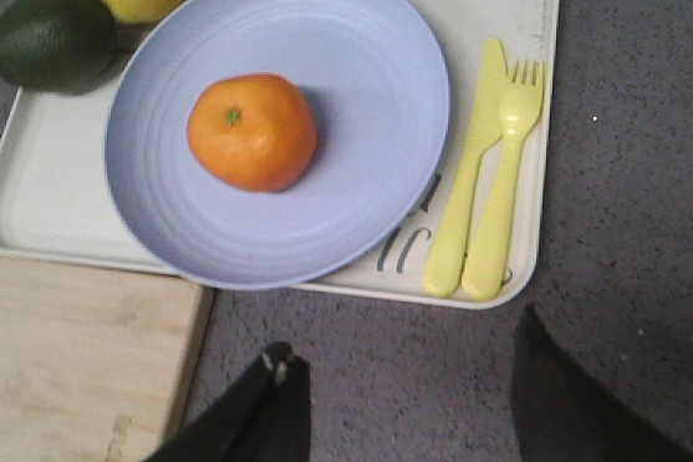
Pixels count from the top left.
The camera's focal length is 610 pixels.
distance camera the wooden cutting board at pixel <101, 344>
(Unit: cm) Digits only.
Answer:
37.0
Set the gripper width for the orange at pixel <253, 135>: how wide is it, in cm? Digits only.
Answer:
7.3
